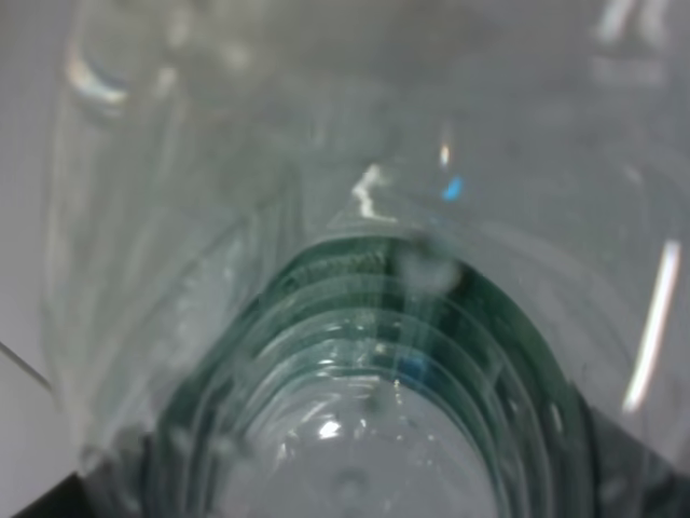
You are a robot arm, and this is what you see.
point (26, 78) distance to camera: 238 millimeters
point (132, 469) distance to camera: 85 millimeters
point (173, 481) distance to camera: 94 millimeters
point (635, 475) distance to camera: 84 millimeters
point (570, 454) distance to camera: 94 millimeters
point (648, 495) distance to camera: 80 millimeters
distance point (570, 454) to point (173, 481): 57 millimeters
